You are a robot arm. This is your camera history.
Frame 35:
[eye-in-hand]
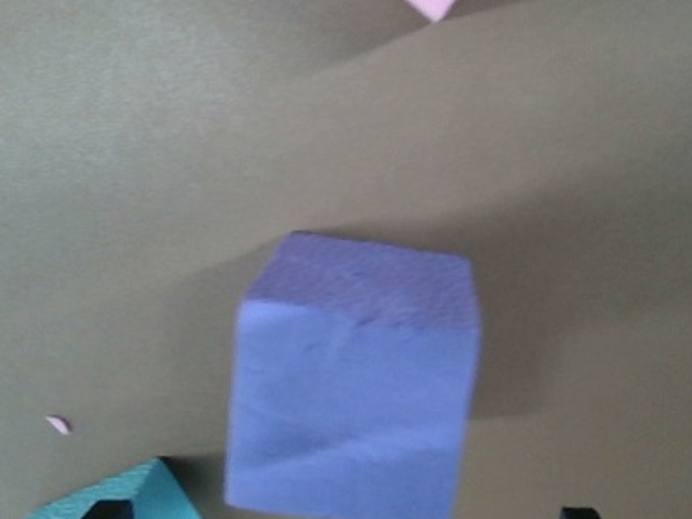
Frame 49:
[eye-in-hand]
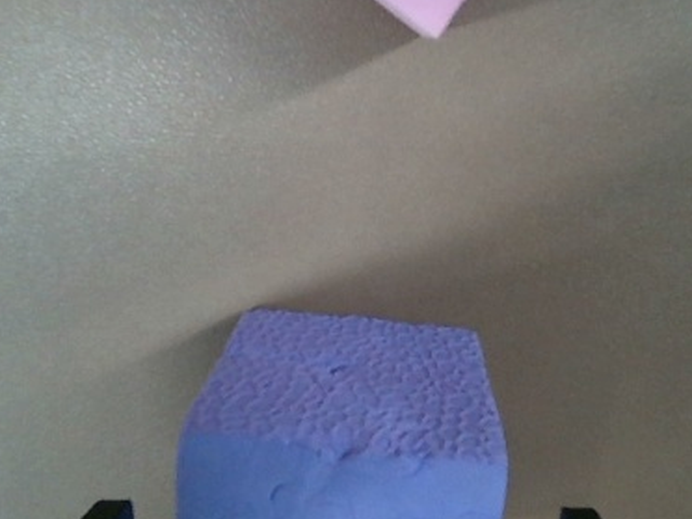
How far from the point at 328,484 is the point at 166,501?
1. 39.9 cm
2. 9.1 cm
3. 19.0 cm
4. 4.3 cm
2
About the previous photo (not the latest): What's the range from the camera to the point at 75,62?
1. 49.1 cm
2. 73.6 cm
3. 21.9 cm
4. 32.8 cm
3
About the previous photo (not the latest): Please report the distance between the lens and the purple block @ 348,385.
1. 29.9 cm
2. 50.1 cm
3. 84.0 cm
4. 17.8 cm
4
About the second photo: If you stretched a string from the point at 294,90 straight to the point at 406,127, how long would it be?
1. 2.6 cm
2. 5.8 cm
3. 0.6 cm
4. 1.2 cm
1
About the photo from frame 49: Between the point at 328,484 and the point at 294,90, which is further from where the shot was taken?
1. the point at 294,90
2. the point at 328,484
1
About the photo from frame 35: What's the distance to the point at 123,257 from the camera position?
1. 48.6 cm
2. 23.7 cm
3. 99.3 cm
2
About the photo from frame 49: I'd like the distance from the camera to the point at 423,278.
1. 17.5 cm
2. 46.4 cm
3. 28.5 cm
1
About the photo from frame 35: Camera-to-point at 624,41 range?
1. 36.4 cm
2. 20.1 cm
2
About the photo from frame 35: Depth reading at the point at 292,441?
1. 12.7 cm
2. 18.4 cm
2
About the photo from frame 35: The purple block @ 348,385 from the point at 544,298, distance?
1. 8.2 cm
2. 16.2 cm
1
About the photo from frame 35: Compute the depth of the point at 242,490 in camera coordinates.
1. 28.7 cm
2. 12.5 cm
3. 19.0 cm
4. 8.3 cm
3
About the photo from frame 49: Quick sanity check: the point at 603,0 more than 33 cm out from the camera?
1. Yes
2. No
2
